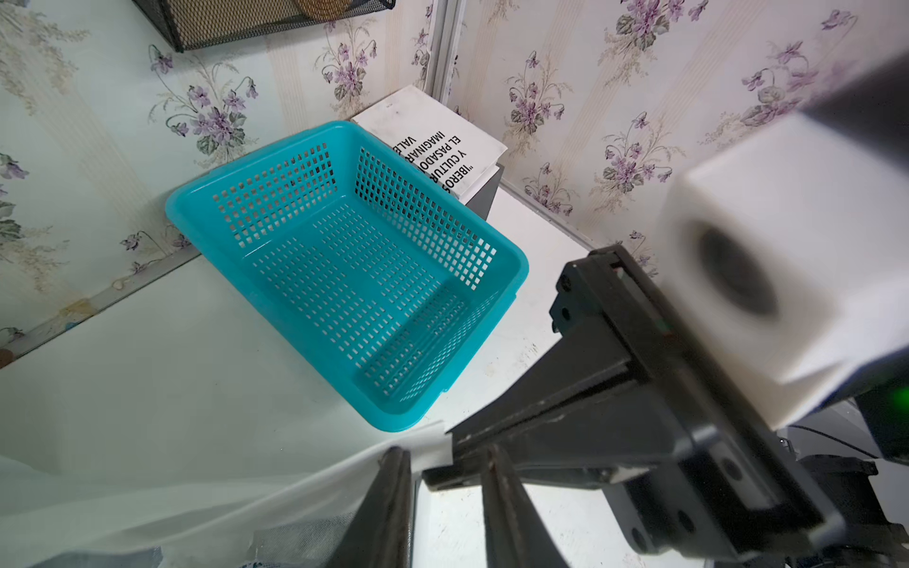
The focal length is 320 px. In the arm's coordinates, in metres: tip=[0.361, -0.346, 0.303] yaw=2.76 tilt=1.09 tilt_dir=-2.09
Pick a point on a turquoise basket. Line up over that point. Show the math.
Turquoise basket: pixel (383, 279)
Going straight down, the gripper lands at: (380, 500)
Gap right in the picture ≈ -0.025 m
Gap up in the picture ≈ 0.253 m
Picture right, in the arm's axes = (cos(yaw), sin(yaw)) = (cos(2.76), sin(2.76)) = (-0.928, 0.372)
Picture up, in the arm's axes = (-sin(yaw), cos(yaw)) = (-0.372, -0.928)
Move = gap right × picture right + gap up × picture up = -0.025 × (-0.928, 0.372) + 0.253 × (-0.372, -0.928) = (-0.071, -0.244) m
New position = tip + move = (0.361, -0.346) + (-0.071, -0.244) = (0.290, -0.590) m
Length of the move = √((-0.071)² + (-0.244)²) = 0.254 m
Lined up before the move (within 0.02 m)? 0.254 ≥ 0.02, so no
